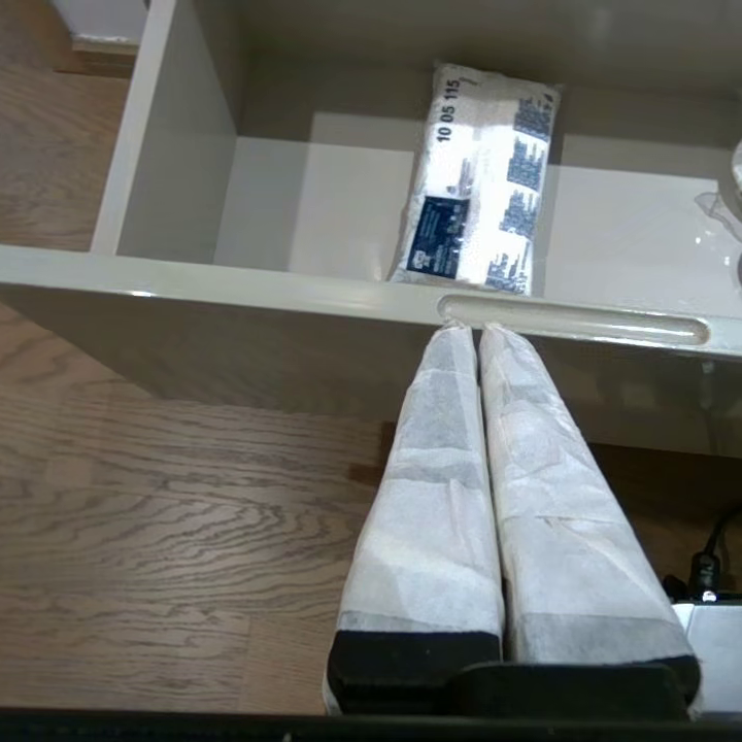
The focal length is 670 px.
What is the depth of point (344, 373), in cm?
39.2
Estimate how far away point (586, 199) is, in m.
0.55
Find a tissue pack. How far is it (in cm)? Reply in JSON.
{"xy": [480, 177], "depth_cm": 51.3}
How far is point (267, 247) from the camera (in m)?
0.54
